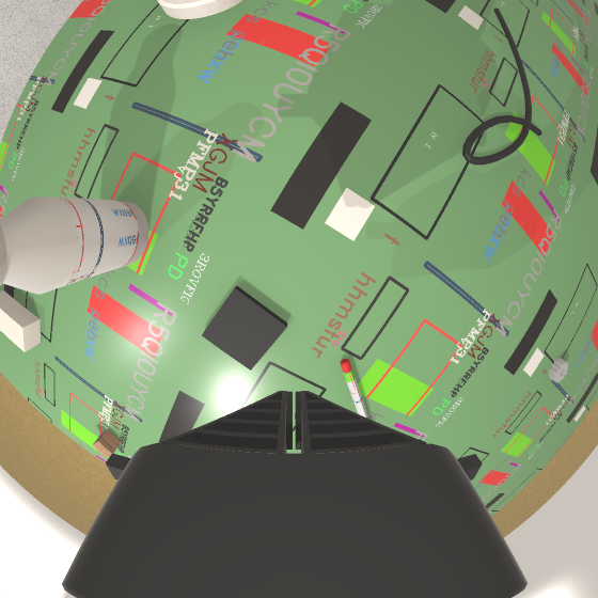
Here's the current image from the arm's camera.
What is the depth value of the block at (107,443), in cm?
21.8 centimeters or so.
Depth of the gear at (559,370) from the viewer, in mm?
206 millimeters.
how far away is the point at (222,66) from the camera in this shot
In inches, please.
The depth is 5.7 inches.
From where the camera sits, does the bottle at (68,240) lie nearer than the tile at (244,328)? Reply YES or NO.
YES
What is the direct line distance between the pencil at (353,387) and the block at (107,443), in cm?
They're about 27.4 centimeters apart.
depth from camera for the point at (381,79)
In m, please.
Roughly 0.149 meters from the viewpoint.
